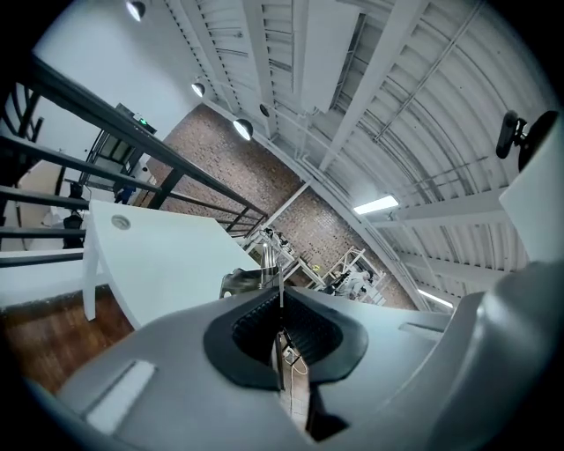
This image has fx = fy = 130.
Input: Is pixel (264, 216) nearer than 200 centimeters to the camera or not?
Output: nope
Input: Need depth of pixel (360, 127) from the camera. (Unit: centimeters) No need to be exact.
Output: Close to 163 centimeters.
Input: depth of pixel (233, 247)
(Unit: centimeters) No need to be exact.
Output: Around 87 centimeters.
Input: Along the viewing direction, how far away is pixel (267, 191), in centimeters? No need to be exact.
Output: Looks like 371 centimeters.
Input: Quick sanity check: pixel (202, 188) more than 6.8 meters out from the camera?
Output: nope
